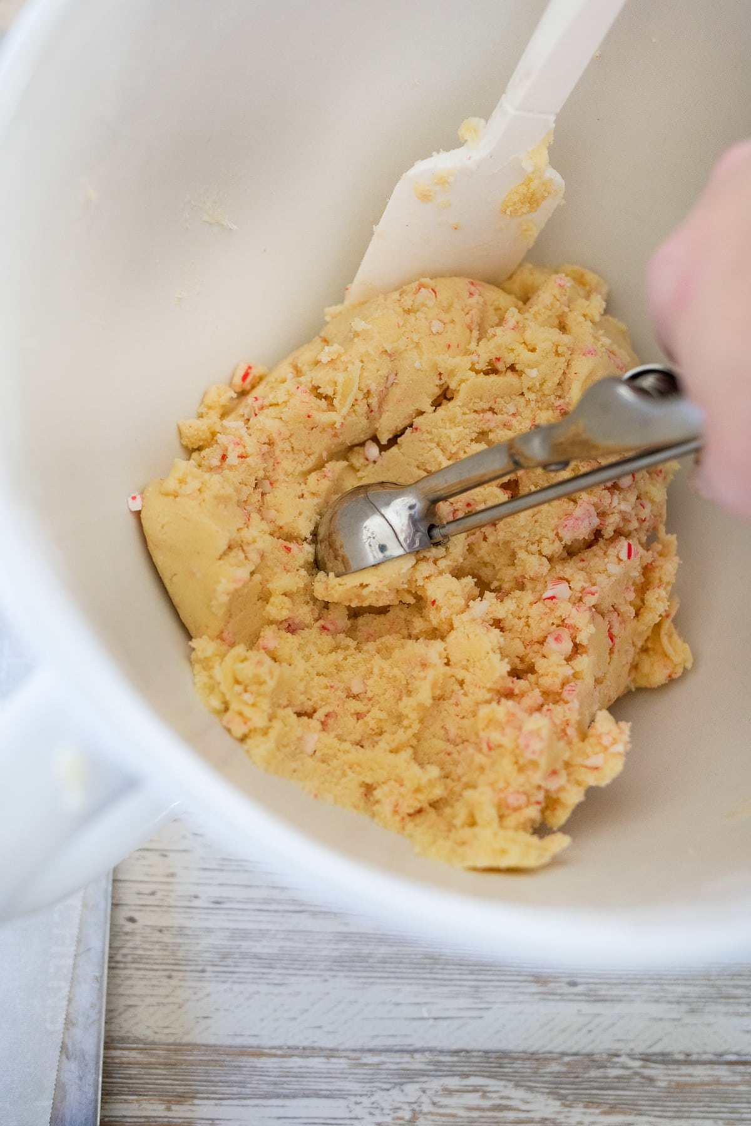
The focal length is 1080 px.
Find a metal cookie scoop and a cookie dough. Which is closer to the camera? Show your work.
Metal cookie scoop: pixel (552, 448), depth ≈ 30.8 cm
Cookie dough: pixel (439, 625), depth ≈ 38.6 cm
Comparison: 30.8 < 38.6
Closer to the camera: metal cookie scoop
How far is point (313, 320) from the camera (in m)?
0.43
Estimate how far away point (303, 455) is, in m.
0.40
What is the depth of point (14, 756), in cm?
27.6
